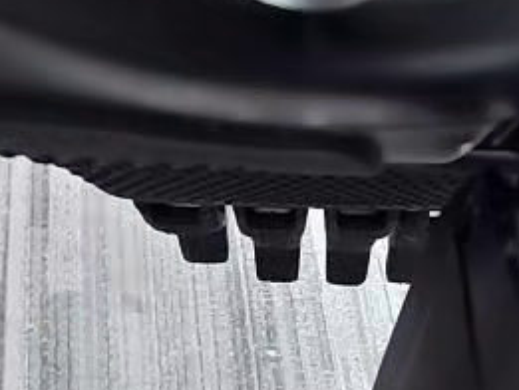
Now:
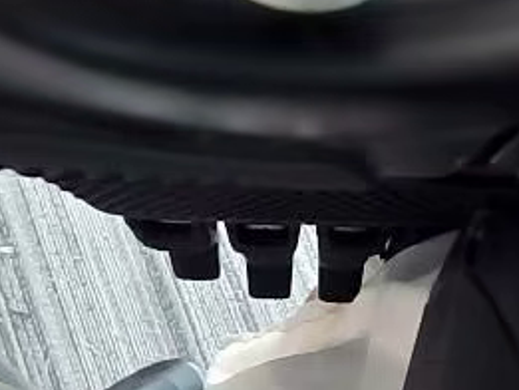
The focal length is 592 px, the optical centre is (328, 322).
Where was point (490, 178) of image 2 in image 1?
on the gripper
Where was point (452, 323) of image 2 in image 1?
on the gripper
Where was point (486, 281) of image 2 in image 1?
on the gripper
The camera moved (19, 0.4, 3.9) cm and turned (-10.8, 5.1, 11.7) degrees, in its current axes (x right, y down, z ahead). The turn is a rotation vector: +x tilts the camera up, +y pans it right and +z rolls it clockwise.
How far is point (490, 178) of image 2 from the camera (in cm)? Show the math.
Same point in image 1: it moves with the camera, so can't triangulate
Depth by eye ≈ 6.2 cm
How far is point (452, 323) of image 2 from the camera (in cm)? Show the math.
Same point in image 1: it moves with the camera, so can't triangulate
Depth by eye ≈ 6.2 cm
